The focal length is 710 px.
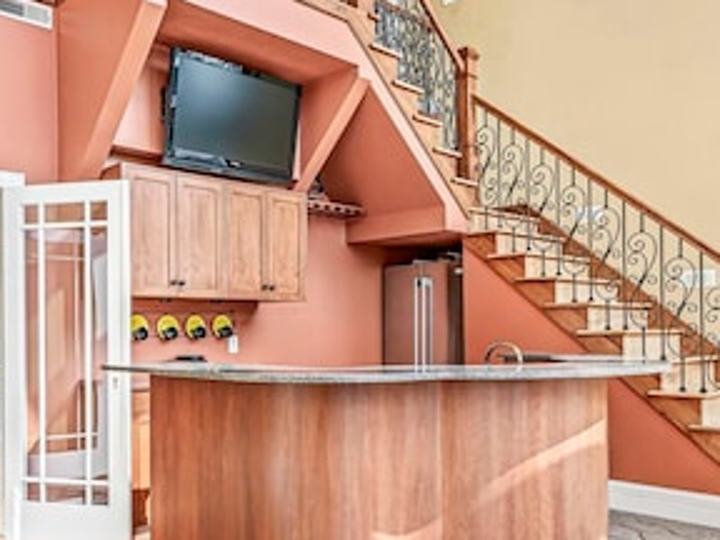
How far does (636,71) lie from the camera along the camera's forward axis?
6309 mm

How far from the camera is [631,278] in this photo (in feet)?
20.3

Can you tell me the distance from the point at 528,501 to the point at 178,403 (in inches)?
62.6

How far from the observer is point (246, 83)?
16.9 feet

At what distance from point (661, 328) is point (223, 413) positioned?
13.2 feet

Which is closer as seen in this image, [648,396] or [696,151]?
[648,396]

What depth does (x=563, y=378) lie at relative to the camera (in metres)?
2.85

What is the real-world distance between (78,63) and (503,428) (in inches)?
134

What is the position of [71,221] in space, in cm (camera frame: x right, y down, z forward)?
(-181, -30, 434)

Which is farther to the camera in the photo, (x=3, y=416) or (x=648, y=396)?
(x=648, y=396)

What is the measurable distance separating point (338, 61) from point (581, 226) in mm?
2735

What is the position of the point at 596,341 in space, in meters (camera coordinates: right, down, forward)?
(1.63, 0.52, 5.19)

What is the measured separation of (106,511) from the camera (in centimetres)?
389

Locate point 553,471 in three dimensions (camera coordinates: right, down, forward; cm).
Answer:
(77, 82, 290)

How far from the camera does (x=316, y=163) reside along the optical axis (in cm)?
560

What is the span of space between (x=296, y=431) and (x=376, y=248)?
13.9 feet

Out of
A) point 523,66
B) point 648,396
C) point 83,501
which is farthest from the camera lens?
point 523,66

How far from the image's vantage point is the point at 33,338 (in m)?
4.17

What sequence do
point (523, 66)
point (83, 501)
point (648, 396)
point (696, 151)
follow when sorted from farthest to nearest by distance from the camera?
point (523, 66), point (696, 151), point (648, 396), point (83, 501)

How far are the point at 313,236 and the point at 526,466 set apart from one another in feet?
12.4

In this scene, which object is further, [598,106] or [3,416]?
[598,106]

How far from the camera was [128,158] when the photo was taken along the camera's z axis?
16.1 ft

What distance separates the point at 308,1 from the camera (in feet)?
16.2
